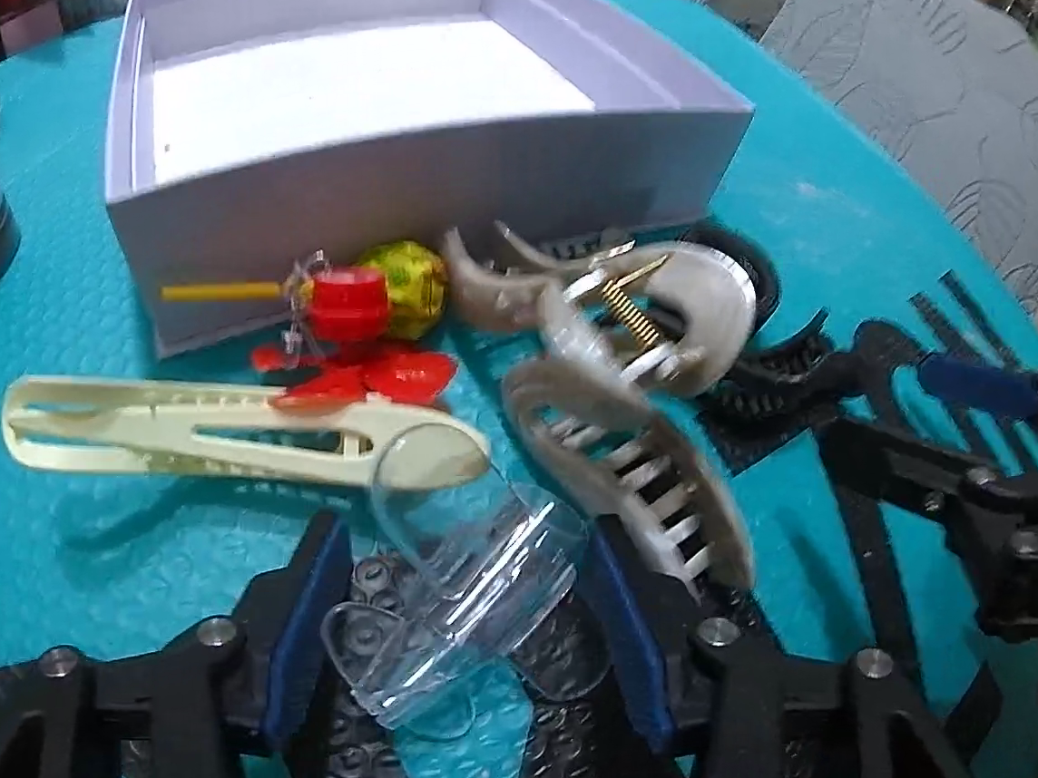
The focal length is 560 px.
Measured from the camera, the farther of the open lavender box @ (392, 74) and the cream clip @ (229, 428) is the open lavender box.
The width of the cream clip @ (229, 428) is 2 centimetres.
